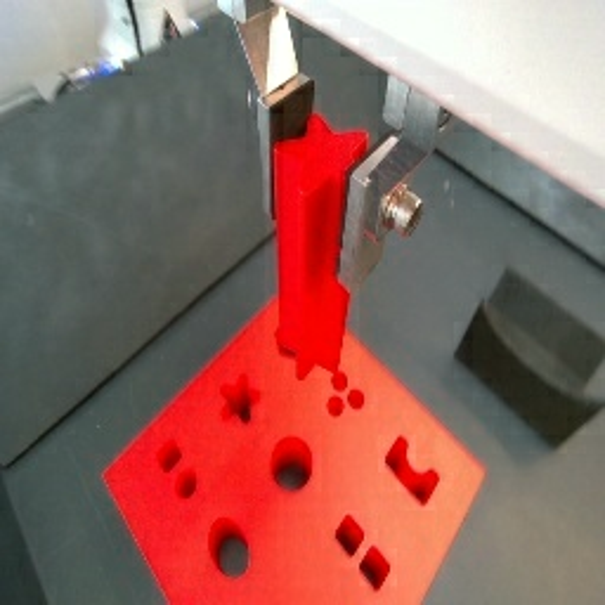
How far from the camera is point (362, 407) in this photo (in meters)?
0.335

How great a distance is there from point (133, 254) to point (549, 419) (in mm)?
447

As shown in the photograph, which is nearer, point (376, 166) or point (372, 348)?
point (376, 166)

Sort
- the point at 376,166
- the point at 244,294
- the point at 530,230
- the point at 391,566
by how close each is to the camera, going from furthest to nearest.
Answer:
the point at 530,230
the point at 244,294
the point at 391,566
the point at 376,166

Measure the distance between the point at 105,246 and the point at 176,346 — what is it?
0.109 metres

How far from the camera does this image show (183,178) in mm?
433

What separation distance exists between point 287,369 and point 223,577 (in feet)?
0.461

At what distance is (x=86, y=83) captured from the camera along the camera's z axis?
0.379m

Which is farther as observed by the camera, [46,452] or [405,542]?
[46,452]

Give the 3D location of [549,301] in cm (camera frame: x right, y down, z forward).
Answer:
(29.0, -0.3, 41.9)

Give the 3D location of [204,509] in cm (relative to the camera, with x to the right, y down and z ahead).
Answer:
(-7.2, 12.2, 29.3)

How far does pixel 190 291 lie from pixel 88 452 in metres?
0.164

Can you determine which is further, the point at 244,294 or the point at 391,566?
the point at 244,294

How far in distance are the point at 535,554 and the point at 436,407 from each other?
12.5 cm

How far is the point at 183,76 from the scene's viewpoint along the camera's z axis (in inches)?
16.95

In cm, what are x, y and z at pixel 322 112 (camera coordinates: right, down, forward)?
(3.8, -20.4, 52.0)

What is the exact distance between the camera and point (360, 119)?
0.566 metres

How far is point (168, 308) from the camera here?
1.401 feet

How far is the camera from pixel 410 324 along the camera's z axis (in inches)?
17.31

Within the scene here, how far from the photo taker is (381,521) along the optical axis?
291 millimetres

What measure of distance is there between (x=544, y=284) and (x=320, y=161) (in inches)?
18.22

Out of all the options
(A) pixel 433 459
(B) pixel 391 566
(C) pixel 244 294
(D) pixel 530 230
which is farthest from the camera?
(D) pixel 530 230

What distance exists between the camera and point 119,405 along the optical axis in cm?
38.7
